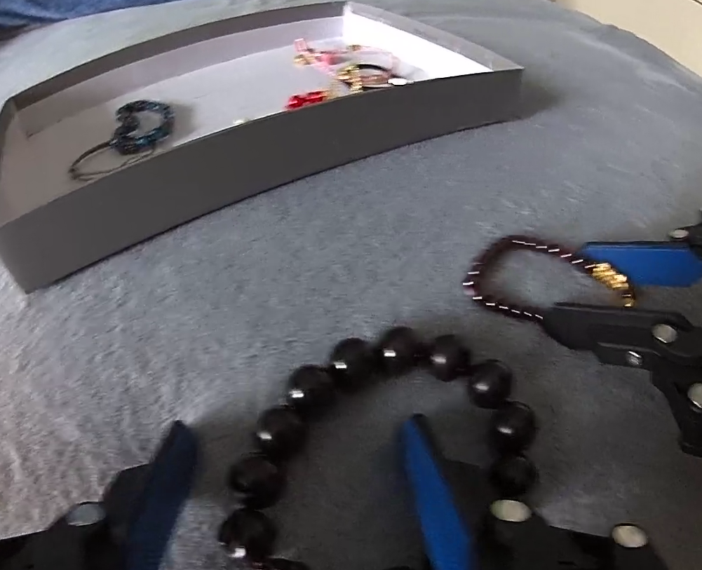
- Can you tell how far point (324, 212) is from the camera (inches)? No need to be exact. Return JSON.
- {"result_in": 7}
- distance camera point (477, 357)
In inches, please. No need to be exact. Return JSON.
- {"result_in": 5}
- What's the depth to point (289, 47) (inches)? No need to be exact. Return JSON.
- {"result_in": 13}
